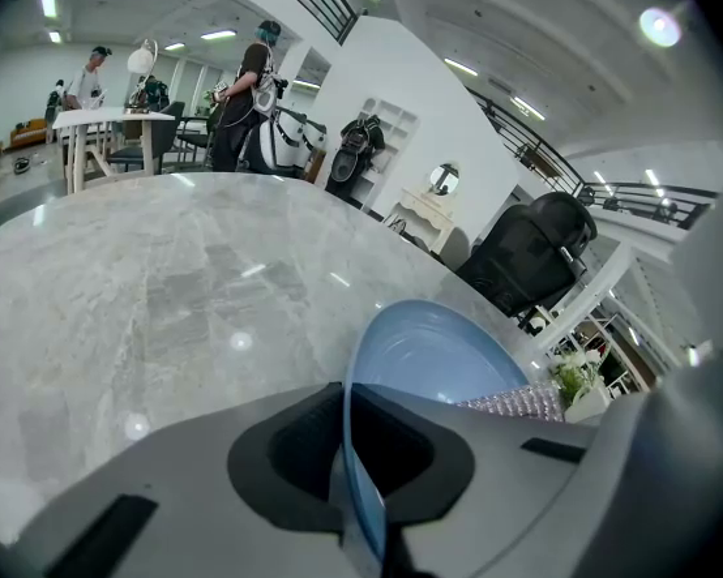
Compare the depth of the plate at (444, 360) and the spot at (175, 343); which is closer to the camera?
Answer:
The spot at (175, 343) is in front.
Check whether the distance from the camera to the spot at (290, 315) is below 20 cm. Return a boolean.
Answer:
true
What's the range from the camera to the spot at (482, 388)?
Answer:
About 17.4 cm from the camera.
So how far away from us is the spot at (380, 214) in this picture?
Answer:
Roughly 339.8 cm.
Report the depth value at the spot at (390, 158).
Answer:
It's 295.8 cm away.
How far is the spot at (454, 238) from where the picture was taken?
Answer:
Looks like 139.0 cm.
